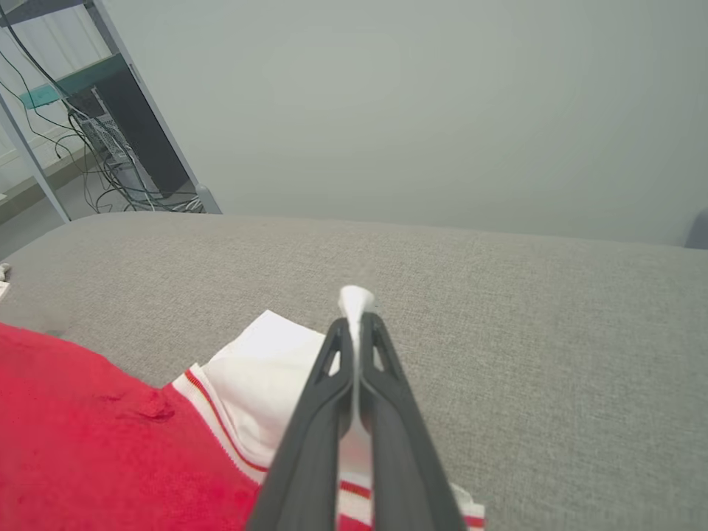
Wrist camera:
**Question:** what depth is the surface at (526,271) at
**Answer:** 9.7 in

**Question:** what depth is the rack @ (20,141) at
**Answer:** 52.2 in

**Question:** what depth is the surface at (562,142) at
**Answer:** 18.7 in

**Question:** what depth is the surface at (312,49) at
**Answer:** 21.7 in

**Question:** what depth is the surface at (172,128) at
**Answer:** 31.5 in

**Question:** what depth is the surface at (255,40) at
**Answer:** 22.9 in

